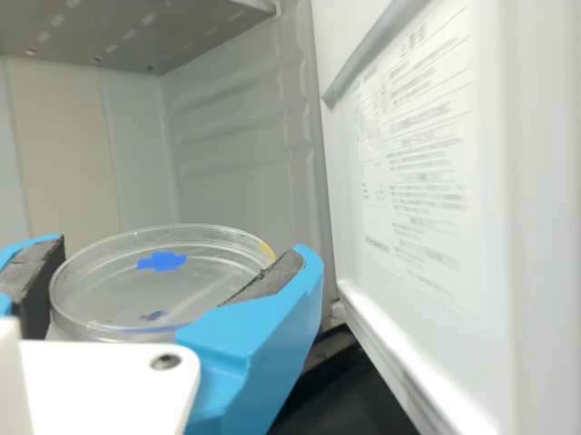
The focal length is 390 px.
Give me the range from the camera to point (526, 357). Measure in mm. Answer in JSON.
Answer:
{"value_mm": 132}
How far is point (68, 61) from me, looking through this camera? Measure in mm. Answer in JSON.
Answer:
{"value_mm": 455}
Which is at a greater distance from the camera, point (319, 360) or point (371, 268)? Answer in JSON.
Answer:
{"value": "point (319, 360)"}
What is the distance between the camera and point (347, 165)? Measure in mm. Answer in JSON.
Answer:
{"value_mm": 307}
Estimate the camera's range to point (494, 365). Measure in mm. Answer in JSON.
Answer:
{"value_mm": 147}
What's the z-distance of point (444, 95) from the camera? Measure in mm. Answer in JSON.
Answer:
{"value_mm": 158}
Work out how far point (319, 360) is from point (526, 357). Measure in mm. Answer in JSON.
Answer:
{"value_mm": 248}
